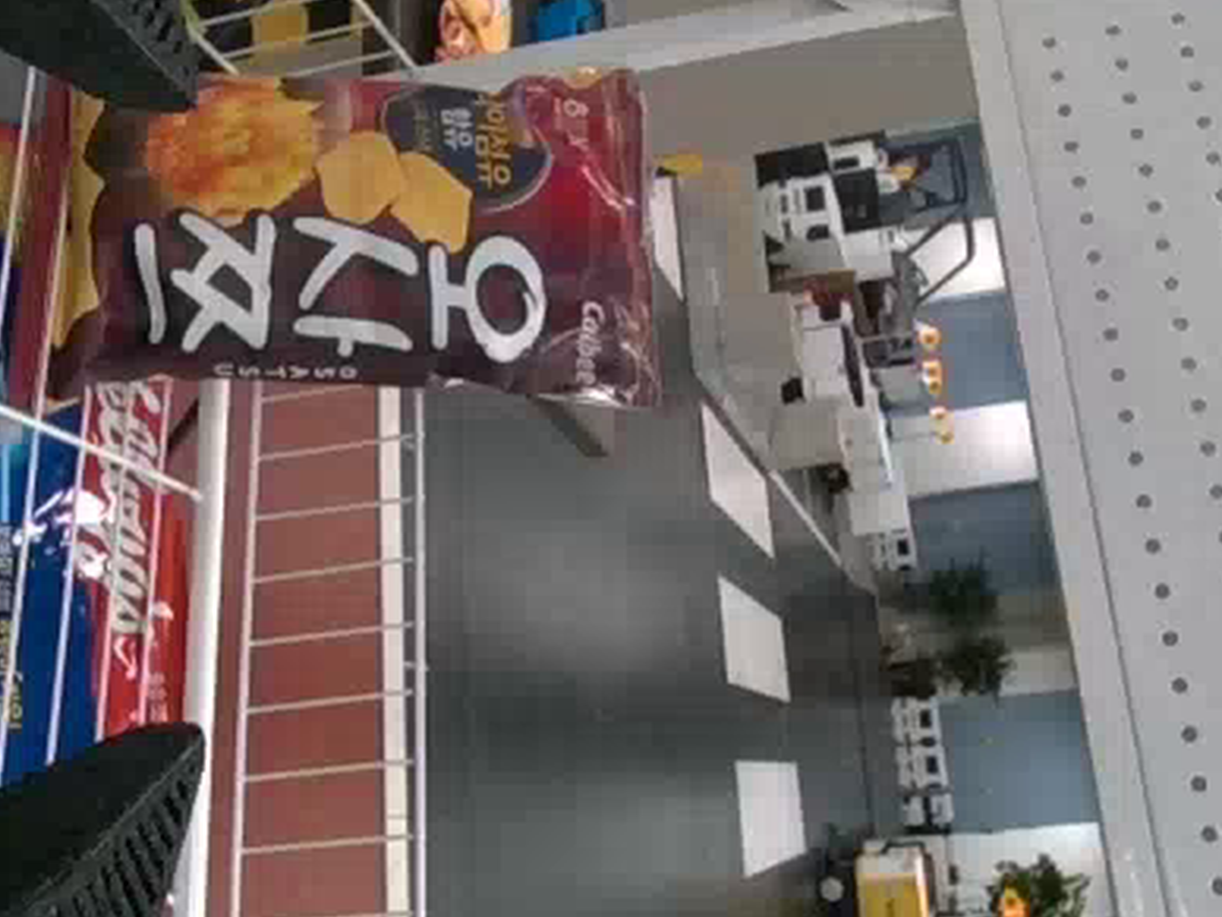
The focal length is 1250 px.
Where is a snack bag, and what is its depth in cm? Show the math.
Position in the image: (351, 228)
Edges: (58, 239), (647, 239)
Span in the image = 647 - 58 = 589 px
Physical span ~ 23.0 cm
Depth = focal length * physical span / span in the image = 1250 * 23.0 / 589 = 48.8 cm
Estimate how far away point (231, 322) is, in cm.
46.0
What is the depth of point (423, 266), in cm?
48.0
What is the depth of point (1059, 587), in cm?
43.7
